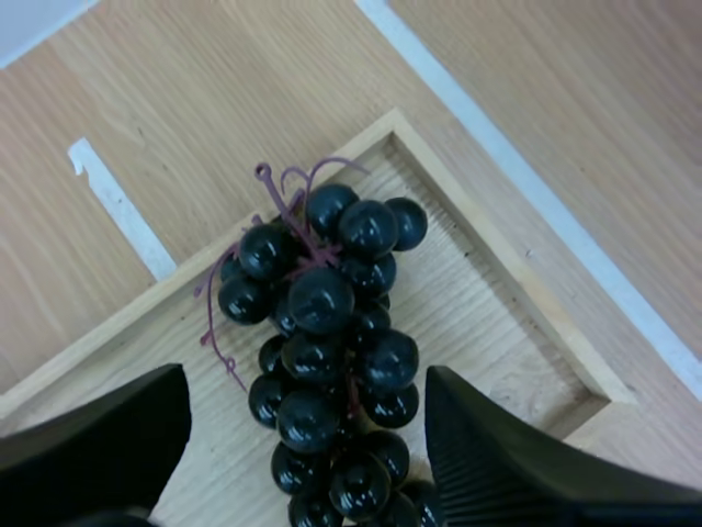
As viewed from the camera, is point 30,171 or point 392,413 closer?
point 392,413

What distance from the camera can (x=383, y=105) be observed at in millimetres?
211

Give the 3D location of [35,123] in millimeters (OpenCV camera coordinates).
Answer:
(-163, -73, 216)

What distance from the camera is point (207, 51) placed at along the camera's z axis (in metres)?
0.217

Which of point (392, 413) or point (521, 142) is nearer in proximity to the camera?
point (392, 413)

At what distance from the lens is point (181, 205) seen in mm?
209

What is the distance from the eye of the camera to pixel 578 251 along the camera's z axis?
0.657ft

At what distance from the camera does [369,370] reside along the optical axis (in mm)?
141

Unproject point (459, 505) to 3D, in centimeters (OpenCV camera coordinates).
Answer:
(2.2, 5.0, 8.9)

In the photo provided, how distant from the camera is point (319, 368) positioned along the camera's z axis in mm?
141

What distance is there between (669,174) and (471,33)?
0.119 m

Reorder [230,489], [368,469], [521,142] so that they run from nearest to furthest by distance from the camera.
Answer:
[368,469], [230,489], [521,142]

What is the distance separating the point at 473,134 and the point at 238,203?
0.392 ft

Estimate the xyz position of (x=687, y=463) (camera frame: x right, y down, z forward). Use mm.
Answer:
(148, 88, 189)

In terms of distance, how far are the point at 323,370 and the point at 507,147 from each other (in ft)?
0.465

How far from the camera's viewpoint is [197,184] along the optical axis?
8.26 inches

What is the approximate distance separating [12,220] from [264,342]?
0.143 metres

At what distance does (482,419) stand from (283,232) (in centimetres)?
10.0

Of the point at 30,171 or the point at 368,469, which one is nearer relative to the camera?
the point at 368,469

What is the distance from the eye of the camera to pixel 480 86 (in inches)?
8.30

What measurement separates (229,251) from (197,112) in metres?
0.084

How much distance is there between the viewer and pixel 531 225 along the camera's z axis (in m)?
0.202

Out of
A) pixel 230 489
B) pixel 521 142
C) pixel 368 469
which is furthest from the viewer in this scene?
pixel 521 142
